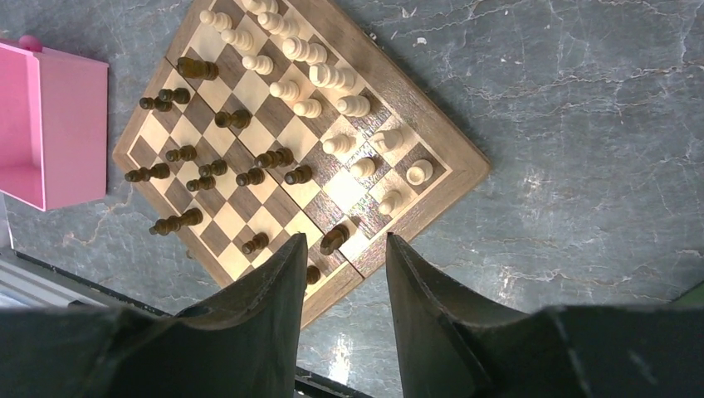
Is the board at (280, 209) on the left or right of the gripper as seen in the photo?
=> left
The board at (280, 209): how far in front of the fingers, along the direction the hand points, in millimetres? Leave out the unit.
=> 126
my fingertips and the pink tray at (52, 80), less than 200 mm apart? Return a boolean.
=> False
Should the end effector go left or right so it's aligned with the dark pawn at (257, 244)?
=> left
